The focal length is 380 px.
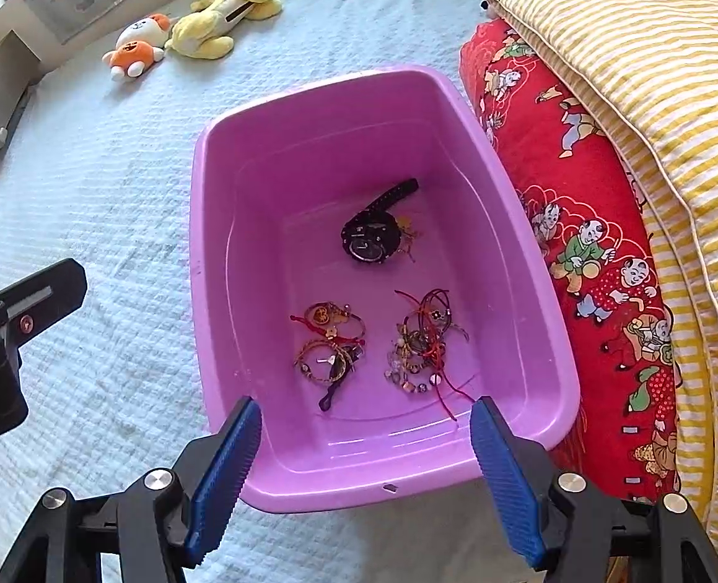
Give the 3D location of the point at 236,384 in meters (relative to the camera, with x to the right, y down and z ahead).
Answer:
(-0.094, 0.070, 0.274)

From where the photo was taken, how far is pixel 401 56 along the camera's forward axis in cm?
57.4

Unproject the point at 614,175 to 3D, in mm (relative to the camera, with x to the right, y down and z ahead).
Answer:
(196, -94, 237)

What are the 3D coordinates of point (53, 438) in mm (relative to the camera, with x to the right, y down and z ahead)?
(-507, 230, 441)

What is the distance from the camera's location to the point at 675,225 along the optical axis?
0.595ft

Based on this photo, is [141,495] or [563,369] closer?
[141,495]

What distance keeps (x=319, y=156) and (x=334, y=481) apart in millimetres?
335

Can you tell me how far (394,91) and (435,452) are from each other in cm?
33.0

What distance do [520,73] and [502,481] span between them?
0.384m

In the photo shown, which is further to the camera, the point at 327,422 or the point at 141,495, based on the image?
the point at 327,422

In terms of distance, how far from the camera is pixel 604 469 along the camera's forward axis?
218 mm

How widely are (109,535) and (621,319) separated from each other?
297mm

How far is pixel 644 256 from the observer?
0.704 feet

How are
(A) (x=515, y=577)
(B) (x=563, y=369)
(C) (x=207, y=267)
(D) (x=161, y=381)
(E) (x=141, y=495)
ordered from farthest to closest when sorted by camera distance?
(D) (x=161, y=381) > (A) (x=515, y=577) > (C) (x=207, y=267) > (B) (x=563, y=369) > (E) (x=141, y=495)

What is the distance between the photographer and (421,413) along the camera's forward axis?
40.1 centimetres

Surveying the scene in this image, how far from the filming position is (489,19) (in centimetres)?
59.2

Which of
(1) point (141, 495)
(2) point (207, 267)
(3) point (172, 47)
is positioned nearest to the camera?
(1) point (141, 495)

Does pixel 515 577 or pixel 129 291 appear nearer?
pixel 515 577

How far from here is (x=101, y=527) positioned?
6.0 centimetres

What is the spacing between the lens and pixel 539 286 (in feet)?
0.803

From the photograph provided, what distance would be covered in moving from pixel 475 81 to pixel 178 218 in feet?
1.488

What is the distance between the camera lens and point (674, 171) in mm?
154

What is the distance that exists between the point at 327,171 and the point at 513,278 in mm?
258
